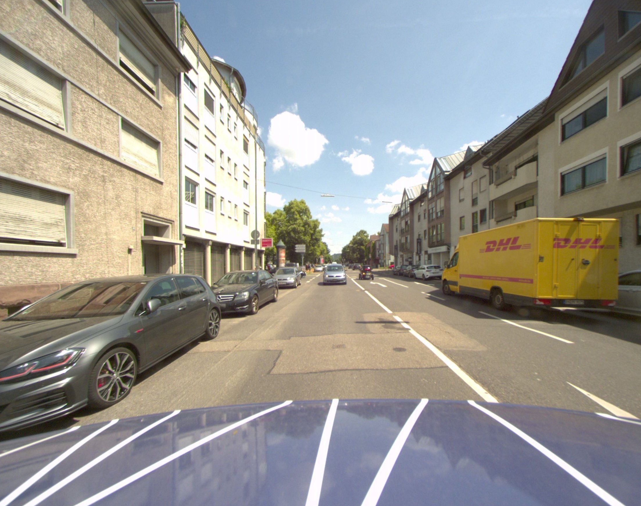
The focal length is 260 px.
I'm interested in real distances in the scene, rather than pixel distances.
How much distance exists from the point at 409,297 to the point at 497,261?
474 cm

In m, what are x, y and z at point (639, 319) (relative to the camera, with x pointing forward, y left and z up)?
(6.31, -8.36, -1.74)

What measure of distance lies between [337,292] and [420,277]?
44.5 feet

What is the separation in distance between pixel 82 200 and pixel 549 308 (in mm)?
12776

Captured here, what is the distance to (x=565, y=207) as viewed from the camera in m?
12.7

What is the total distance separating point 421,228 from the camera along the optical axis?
36.7 m

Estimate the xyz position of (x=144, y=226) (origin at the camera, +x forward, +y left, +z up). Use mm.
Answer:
(10540, 6642, 968)

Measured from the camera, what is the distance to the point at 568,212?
12.5 meters

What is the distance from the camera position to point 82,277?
25.1 ft

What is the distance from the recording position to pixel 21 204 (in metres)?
6.52

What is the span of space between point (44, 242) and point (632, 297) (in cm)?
1503

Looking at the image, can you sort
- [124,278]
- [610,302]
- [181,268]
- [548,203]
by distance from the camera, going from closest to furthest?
[610,302] → [124,278] → [181,268] → [548,203]

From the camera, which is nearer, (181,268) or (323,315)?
(323,315)

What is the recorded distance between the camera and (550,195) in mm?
14612

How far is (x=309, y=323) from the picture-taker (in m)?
7.52

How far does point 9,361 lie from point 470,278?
11.4 metres

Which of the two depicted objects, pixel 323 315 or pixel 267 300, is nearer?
pixel 323 315

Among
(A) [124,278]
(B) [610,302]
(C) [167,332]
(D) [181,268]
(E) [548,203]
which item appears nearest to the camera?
(C) [167,332]

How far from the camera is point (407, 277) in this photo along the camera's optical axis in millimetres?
27842

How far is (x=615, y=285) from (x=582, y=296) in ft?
2.85

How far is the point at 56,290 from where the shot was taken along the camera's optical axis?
6.96 metres

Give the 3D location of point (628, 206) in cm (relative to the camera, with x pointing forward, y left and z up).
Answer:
(970, -1207, 183)

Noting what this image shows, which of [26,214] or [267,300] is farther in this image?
[267,300]
